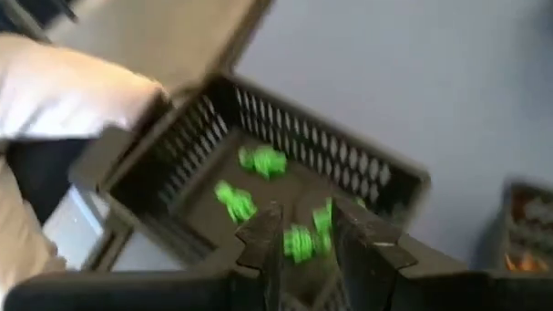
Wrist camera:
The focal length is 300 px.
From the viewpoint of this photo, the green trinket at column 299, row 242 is 19.1 centimeters away.
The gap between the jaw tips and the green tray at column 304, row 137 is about 9.1 centimeters.
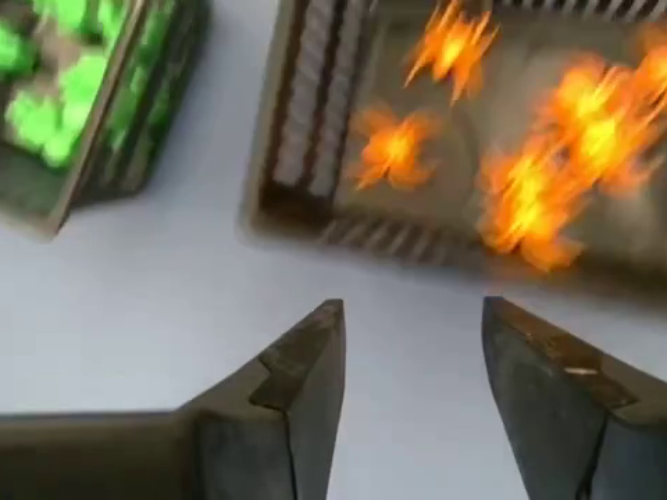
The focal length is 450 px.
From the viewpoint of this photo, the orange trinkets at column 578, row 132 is 15.7 centimeters away.
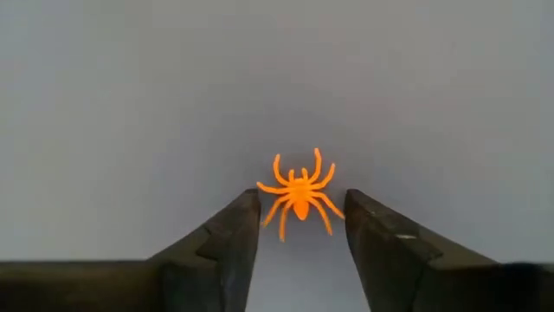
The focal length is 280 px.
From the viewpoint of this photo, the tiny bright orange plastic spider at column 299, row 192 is 10.0 centimeters away.
